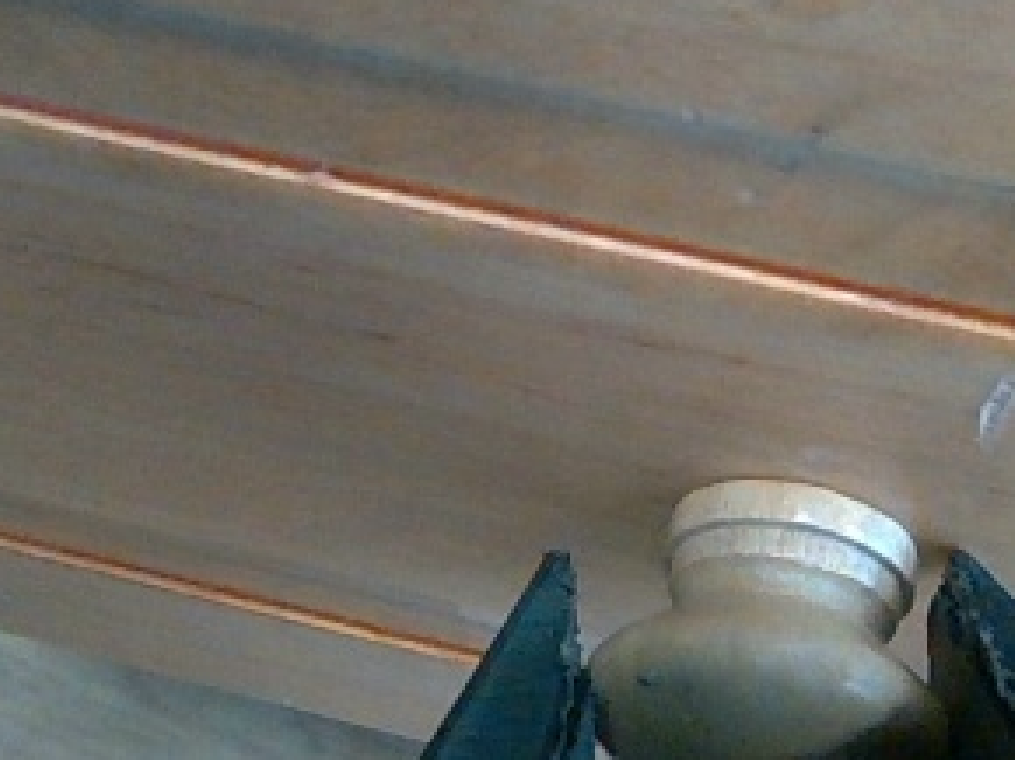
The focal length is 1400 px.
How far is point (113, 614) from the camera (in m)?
0.17
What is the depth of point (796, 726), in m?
0.09
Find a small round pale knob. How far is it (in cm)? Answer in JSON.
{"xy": [771, 660], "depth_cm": 8.4}
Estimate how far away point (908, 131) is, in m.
0.07
